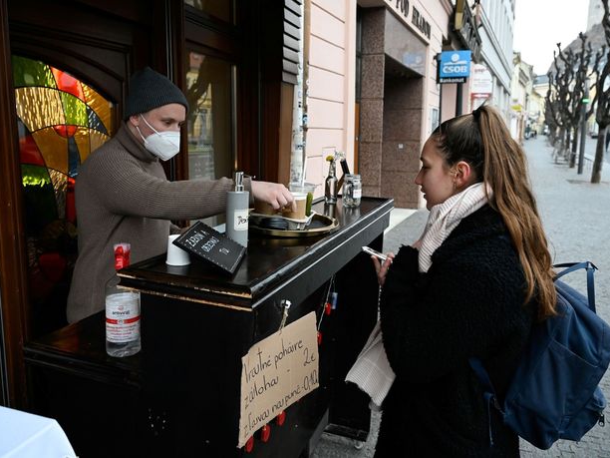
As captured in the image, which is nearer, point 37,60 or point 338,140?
point 37,60

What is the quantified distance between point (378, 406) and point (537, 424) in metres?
0.49

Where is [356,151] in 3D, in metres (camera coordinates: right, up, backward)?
(0.92, 1.39, -9.51)

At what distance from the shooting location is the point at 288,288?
1534mm

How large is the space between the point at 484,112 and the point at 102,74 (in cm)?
221

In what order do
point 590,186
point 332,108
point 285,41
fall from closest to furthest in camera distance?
point 285,41 < point 332,108 < point 590,186

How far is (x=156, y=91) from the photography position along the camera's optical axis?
2.22m

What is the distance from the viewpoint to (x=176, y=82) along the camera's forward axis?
3337mm

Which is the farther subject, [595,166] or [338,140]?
[595,166]

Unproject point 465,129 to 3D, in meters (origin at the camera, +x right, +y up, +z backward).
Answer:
(0.51, 0.32, -1.69)

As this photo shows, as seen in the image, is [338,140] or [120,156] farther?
[338,140]

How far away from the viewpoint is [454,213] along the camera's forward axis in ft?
5.33

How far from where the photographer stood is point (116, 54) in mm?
3066

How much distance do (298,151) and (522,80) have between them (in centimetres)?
7416

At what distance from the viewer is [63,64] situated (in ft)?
8.95

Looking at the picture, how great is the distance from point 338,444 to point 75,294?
1733 mm

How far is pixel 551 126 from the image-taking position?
155 feet

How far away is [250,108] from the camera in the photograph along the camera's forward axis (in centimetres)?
437

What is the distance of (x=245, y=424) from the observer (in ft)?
4.59

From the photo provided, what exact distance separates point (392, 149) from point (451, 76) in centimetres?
194

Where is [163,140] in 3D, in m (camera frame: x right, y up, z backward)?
(-0.60, 0.38, -2.26)

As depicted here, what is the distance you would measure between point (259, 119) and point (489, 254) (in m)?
3.20

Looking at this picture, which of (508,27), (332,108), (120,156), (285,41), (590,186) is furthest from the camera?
(508,27)
